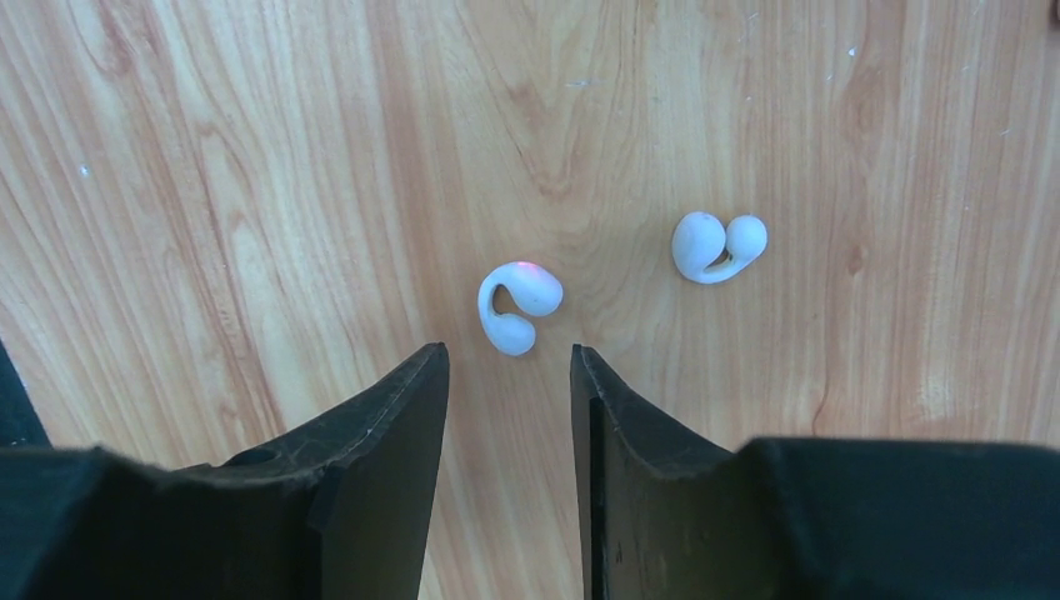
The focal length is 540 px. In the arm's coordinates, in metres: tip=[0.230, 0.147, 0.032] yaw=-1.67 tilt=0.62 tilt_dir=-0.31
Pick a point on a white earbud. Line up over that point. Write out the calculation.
White earbud: at (531, 284)
Where the gripper would land: (497, 340)
Offset right in the picture ≈ 0.010 m
Offset up in the picture ≈ 0.018 m
Picture right, in the arm's axes = (cos(yaw), sin(yaw)) = (cos(-1.67), sin(-1.67)) = (-0.099, -0.995)
Picture up, in the arm's axes = (-sin(yaw), cos(yaw)) = (0.995, -0.099)
Move = offset right × picture right + offset up × picture up = 0.010 × (-0.099, -0.995) + 0.018 × (0.995, -0.099) = (0.017, -0.012) m
Target = tip + move = (0.230, 0.147) + (0.017, -0.012) = (0.247, 0.135) m
Length of the move = √(0.017² + (-0.012)²) = 0.021 m
Lined up to begin with (within 0.02 m)? 0.021 ≥ 0.02, so no
